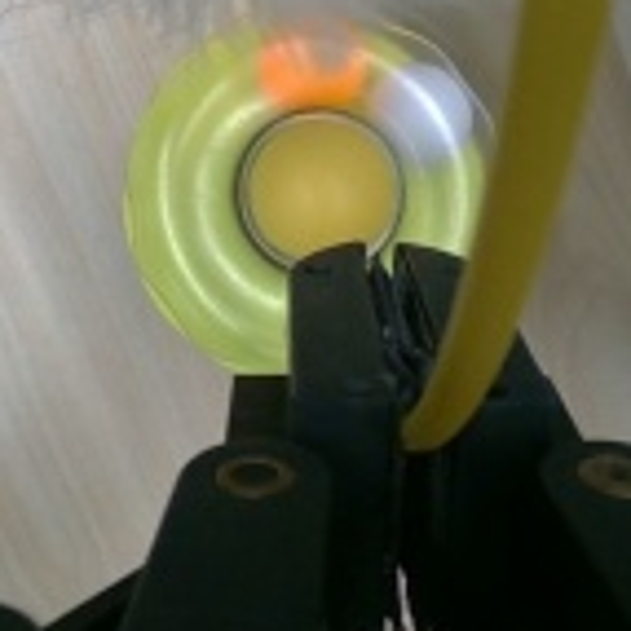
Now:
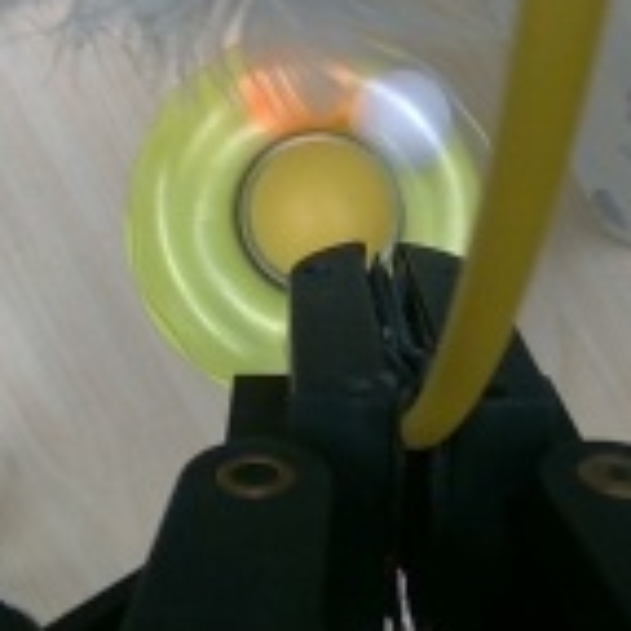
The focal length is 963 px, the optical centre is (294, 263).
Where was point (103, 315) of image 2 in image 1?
[119, 426]
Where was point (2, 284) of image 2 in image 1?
out of view
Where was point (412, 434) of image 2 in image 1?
on the gripper
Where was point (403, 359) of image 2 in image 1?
on the gripper
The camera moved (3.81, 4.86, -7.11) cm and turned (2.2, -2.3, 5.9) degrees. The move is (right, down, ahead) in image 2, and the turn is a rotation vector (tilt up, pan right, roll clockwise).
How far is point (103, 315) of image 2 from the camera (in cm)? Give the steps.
Same point in image 1: (119, 426)
Lens distortion: small
With the camera's turn undone = (119, 426) rotated by (-2.2, 2.3, -5.9) degrees = (177, 478)
Shift in y = 478 − 315 = 163 px
Pixels from centre = 478 − 263 = 215 px
Depth = (focal length × move down − pixels from centre × move ahead) ÷ shift = (963 × 4.86 − 215 × (-7.11)) ÷ 163 = (4680.18 − (-1528.65)) ÷ 163 = 6208.83 ÷ 163 = 38.1 cm
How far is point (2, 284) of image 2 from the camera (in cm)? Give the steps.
Same point in image 1: out of view, so can't triangulate
Depth ≈ 37.8 cm
